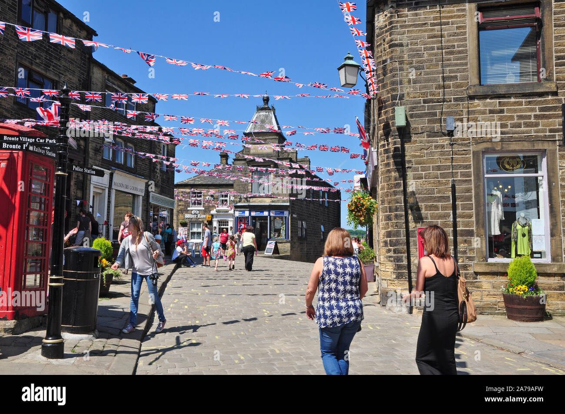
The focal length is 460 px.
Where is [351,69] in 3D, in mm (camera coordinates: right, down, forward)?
(1635, -3259, 10812)

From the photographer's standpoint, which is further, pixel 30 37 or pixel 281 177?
pixel 281 177

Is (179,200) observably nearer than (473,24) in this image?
No

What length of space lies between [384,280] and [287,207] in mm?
26076

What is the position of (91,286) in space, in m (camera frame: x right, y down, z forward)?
(-2.74, 1.14, 6.54)

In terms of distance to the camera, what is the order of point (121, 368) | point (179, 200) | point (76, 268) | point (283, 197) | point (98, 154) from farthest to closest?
point (179, 200) > point (283, 197) > point (98, 154) > point (76, 268) > point (121, 368)

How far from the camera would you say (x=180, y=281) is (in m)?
14.6

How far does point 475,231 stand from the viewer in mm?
9680

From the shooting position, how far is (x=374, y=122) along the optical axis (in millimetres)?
13328

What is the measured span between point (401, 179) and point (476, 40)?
344cm

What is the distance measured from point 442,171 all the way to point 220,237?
13383 mm

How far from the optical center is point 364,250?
635 inches

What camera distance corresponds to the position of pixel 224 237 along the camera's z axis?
69.3ft

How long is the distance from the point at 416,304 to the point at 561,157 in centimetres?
434

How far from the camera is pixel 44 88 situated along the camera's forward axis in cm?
1811

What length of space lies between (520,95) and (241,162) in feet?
99.5

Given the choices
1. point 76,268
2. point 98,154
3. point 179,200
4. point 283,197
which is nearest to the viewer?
point 76,268

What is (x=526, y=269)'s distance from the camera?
8914mm

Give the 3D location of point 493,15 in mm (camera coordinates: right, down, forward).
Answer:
(4693, -4262, 10156)

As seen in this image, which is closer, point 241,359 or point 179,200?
point 241,359

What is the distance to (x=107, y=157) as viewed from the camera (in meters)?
23.8

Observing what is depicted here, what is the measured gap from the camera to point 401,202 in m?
10.1

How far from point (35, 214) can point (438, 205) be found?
25.3 feet
